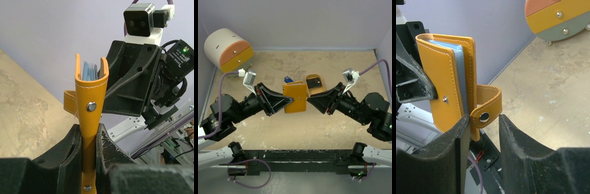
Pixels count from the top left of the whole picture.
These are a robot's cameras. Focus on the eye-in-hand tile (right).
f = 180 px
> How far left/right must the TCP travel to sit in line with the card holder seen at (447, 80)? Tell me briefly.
For the card holder seen at (447, 80): 3.1 cm left.
